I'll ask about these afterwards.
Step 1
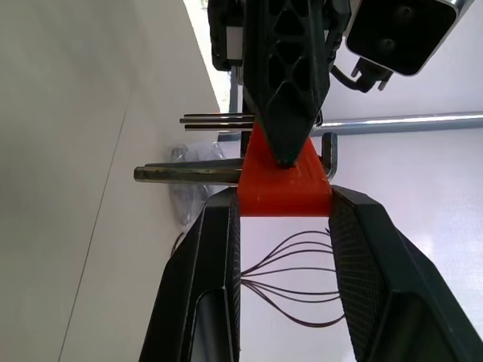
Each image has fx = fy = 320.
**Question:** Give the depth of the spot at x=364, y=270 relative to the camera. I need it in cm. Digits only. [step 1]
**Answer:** 6.8

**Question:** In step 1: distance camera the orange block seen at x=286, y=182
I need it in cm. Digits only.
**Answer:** 9.5

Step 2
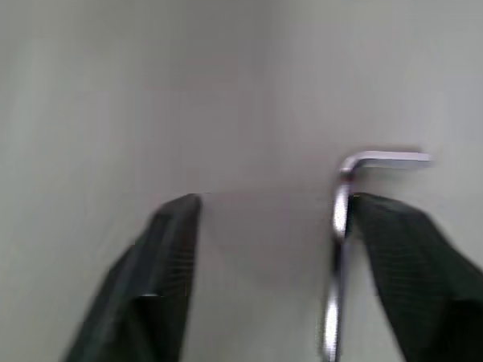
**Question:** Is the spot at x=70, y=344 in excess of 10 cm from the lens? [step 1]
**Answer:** yep

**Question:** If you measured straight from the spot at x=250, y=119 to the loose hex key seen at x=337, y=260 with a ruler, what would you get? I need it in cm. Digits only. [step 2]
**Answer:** 5.2

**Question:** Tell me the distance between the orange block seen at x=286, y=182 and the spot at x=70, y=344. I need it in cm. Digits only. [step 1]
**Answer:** 27.1

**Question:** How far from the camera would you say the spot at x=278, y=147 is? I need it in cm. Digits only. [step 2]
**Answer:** 10.0

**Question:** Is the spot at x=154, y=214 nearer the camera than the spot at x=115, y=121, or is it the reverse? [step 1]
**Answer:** spot at x=115, y=121

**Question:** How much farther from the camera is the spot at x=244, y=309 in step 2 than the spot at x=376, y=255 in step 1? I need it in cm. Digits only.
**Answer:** 3.2

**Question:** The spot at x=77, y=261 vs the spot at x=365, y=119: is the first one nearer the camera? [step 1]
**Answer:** yep

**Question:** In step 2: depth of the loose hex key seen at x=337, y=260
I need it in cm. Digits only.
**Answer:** 9.8

